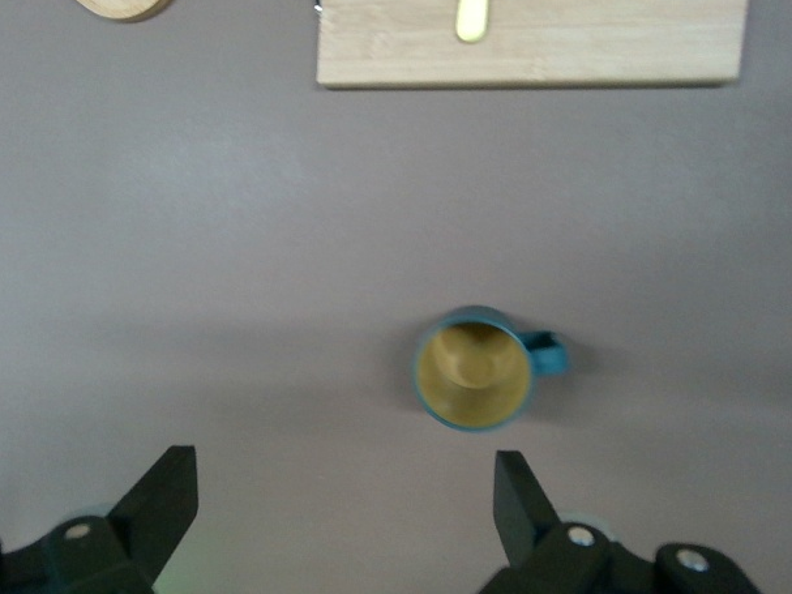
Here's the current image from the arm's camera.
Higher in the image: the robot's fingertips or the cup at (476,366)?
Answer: The cup at (476,366)
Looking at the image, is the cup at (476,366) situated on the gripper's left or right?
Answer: right
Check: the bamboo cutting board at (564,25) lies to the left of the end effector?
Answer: No
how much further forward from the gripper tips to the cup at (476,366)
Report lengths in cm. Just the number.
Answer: 27.4
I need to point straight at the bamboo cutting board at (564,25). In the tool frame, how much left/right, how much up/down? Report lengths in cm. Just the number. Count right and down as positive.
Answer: 15.6, -24.6
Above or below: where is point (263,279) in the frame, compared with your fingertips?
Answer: Above
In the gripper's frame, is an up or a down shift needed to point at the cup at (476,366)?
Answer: down
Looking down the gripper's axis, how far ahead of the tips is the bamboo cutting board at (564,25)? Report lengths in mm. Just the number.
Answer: 254
